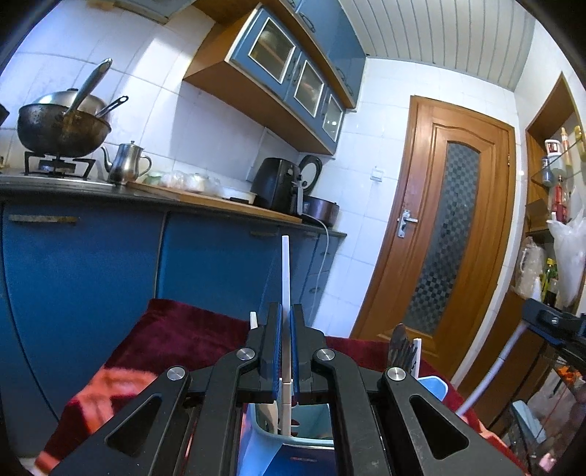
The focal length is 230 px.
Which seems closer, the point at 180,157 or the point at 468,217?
the point at 180,157

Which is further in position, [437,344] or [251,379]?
[437,344]

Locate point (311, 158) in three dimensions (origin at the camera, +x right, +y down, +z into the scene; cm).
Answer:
(15.3, -60.6, 140.2)

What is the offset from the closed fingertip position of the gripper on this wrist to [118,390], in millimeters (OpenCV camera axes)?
(-188, 120, 31)

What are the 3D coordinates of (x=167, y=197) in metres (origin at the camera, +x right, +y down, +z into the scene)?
(-0.268, -0.119, 0.445)

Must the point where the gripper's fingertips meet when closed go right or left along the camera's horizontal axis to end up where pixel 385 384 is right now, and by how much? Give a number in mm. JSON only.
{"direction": "right", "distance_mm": 33}

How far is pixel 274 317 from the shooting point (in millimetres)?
107

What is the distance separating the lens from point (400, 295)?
1314 millimetres

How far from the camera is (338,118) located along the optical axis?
141.0cm

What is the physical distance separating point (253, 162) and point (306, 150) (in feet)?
1.57

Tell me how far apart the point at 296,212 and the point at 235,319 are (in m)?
0.79

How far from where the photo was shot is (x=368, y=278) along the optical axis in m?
1.44

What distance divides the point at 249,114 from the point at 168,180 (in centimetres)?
67.5

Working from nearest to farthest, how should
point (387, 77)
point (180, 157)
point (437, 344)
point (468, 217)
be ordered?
point (180, 157) < point (468, 217) < point (437, 344) < point (387, 77)

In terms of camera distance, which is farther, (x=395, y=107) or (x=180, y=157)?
(x=395, y=107)

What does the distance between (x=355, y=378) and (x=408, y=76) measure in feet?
6.66

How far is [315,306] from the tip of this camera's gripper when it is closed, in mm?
1457

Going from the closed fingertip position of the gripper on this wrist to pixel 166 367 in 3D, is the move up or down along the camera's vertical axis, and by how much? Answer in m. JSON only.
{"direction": "down", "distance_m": 0.116}

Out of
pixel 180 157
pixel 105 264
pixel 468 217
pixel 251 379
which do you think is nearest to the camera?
pixel 251 379

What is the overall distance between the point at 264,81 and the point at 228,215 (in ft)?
2.10

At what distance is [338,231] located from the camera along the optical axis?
141.5cm

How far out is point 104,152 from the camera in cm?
56.3

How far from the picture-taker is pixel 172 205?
0.43 meters

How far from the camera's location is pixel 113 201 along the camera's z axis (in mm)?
320

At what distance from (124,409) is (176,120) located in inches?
42.64

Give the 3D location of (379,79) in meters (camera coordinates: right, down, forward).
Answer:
(0.730, -1.362, 1.308)

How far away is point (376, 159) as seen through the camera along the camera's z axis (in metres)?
1.39
